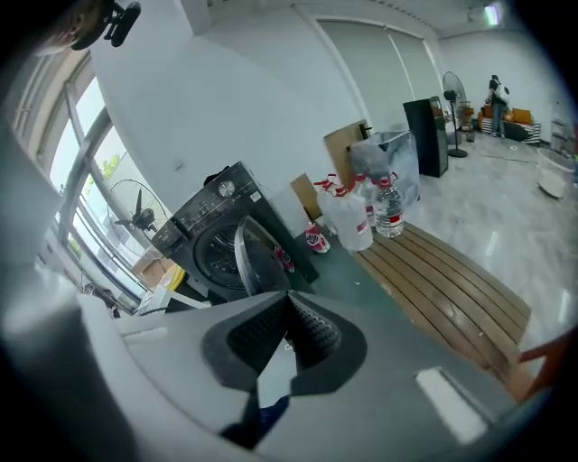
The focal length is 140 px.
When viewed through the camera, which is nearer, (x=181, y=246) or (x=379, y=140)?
(x=181, y=246)

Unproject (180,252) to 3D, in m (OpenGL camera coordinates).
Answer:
(-0.546, -0.129, -0.562)

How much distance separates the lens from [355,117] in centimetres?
122.6

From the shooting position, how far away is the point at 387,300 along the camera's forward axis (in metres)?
0.580

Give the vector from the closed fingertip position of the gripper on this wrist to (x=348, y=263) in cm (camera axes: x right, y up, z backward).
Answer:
(40.4, -20.8, -77.9)

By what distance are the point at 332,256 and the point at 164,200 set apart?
1662 millimetres

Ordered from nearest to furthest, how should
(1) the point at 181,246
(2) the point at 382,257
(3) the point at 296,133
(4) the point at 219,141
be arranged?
(1) the point at 181,246 < (2) the point at 382,257 < (4) the point at 219,141 < (3) the point at 296,133

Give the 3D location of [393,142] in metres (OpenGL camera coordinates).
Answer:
(0.865, 0.710, -0.882)

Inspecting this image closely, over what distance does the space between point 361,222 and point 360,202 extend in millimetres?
147

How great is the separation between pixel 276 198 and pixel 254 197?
60.7 cm

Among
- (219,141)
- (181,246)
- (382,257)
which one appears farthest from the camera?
(219,141)

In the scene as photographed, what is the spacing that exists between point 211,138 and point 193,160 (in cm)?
25.9

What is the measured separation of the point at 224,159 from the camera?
1.113 meters

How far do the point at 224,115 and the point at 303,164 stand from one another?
34.98 inches

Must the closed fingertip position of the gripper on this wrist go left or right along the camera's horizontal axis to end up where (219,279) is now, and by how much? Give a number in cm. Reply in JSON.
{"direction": "left", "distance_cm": 39.2}

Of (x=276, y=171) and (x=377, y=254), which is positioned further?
(x=276, y=171)

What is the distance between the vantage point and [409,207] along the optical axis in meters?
1.218

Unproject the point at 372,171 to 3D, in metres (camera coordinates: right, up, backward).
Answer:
(0.789, 0.525, -1.154)

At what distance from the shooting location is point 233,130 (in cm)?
102.6

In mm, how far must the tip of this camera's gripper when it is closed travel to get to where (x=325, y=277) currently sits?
868

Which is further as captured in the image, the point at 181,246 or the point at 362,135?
the point at 362,135

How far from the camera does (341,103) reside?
1.132 m

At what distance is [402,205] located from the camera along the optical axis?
899 millimetres

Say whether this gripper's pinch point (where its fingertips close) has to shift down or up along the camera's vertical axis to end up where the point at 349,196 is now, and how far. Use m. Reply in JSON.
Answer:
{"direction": "up", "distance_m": 0.248}

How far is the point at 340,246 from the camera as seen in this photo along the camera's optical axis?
1044 millimetres

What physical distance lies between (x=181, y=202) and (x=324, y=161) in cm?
152.7

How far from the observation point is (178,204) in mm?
1138
